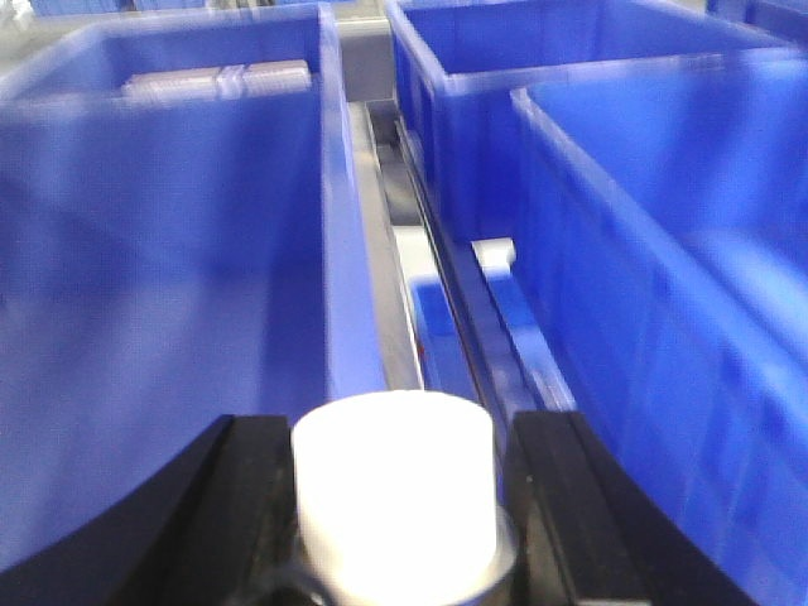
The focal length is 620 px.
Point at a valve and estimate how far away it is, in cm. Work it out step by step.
Position in the image: (394, 486)
Edge pixels: (298, 508), (495, 492)
Apparent span = √((495 − 298)² + (508 − 492)²) = 198 px
Physical span ≈ 3.0 cm
Distance = focal length × physical span ÷ apparent span = 620 × 3.0 ÷ 198 = 9.4 cm
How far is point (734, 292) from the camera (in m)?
0.523
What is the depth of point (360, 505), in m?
0.091
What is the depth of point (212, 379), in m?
0.471
